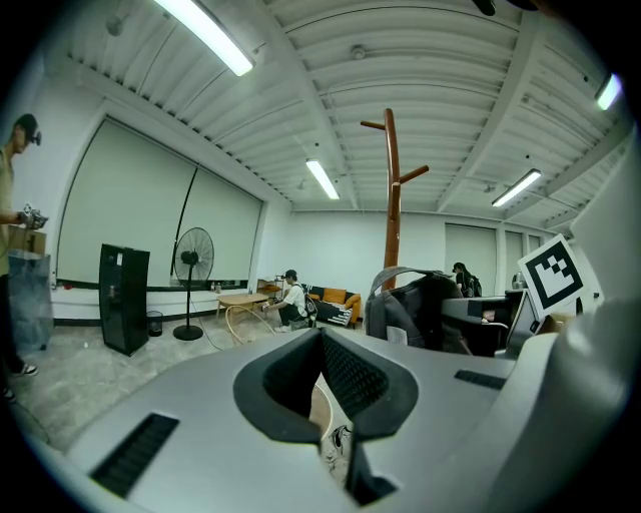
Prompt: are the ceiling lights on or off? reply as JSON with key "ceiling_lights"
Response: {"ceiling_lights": "on"}

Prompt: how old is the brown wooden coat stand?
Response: Can't tell its age from the photo.

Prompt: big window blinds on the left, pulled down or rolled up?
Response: pulled down

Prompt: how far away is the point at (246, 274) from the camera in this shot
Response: 4.40 m

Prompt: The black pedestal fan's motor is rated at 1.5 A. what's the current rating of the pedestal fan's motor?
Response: 1.5 A

